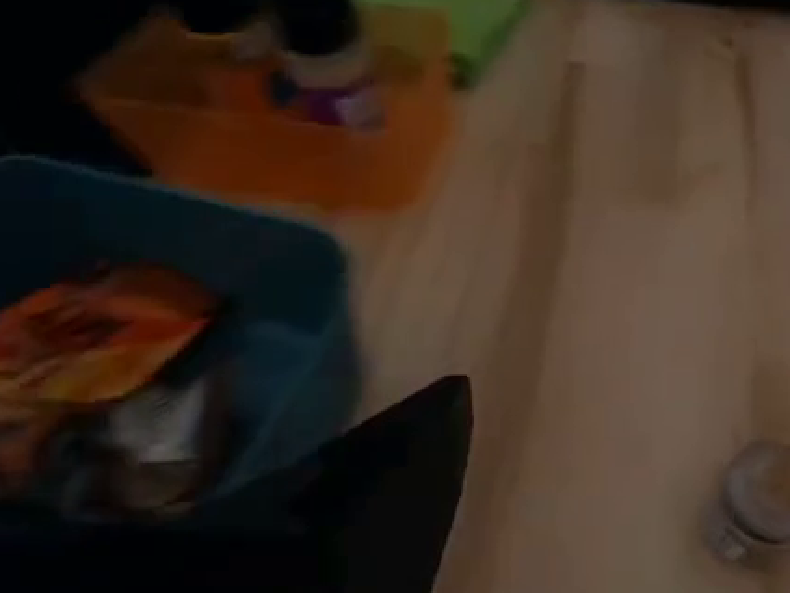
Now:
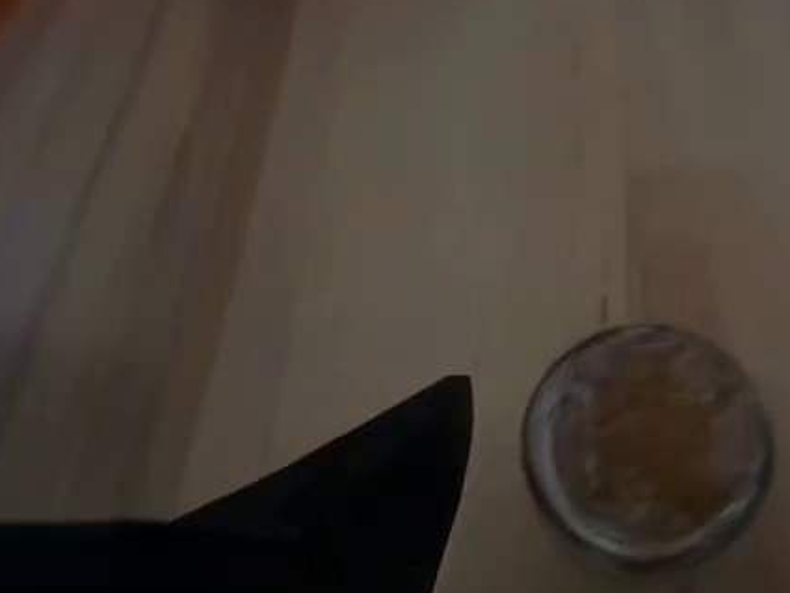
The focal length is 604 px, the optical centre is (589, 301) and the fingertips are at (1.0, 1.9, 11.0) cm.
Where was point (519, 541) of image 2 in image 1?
[688, 543]
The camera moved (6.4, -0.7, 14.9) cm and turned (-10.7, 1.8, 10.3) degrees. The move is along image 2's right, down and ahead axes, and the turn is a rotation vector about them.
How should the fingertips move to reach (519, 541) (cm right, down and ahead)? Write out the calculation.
In image 1: (688, 543)
Lens distortion: small
Corrected for the turn = (688, 543) rotated by (10.7, -1.8, -10.3) degrees = (694, 401)
Shift in x = 694 - 519 = 175 px
Pixels from centre = 694 - 589 = 105 px
Depth = (focal length × move right - pixels from centre × move ahead) / shift = (604 × 6.4 - 105 × 14.9) / 175 = (3865.6 - 1564.5) / 175 = 2301.1 / 175 = 13.1 cm
Right of the camera = (x - centre x) × depth / focal length = (519 - 589) × 13.1 / 604 = -1.5 cm
Down from the camera = (y - centre y) × depth / focal length = (541 - 301) × 13.1 / 604 = 5.2 cm
From the fingertips = (right, down, depth) - fingertips = (-1.5, 5.2, 13.1) - (1.0, 1.9, 11.0) = (-2.5, 3.3, 2.1) cm
Between the fingers? no
